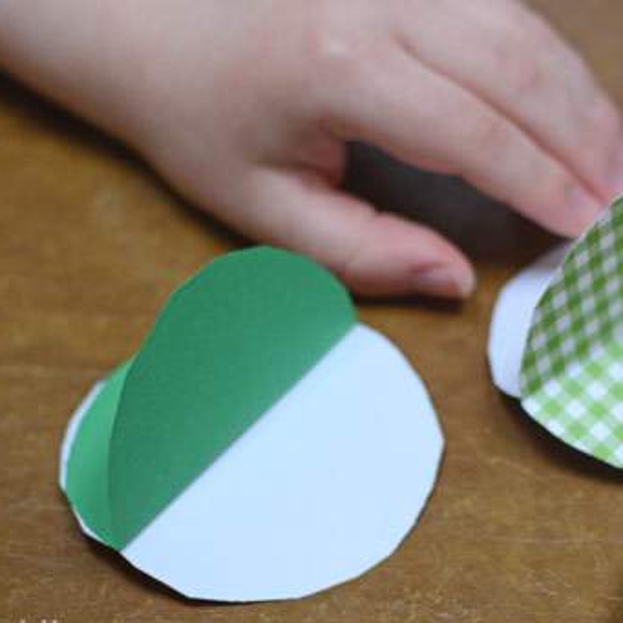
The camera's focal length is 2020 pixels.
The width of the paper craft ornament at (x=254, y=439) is 2.8 inches.
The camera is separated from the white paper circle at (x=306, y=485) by 15.6 inches.
